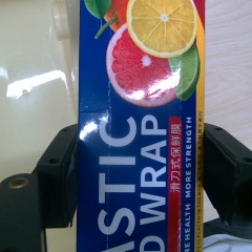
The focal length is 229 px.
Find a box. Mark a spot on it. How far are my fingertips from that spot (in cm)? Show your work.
Where the fingertips would meet: pixel (137, 141), depth: about 11.4 cm
Box: pixel (140, 157), depth: about 8.9 cm
Forward = object depth - fingertip depth = 8.9 - 11.4 = -2.5 cm
Right of the fingertips: about -0.1 cm
Down from the fingertips: about 0.5 cm
Total distance = sqrt(forward^2 + right^2 + down^2) = sqrt((-2.5)^2 + (-0.1)^2 + 0.5^2) = 2.6 cm
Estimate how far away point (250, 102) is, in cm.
41.4
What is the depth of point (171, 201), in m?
0.089
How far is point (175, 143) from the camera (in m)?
0.090
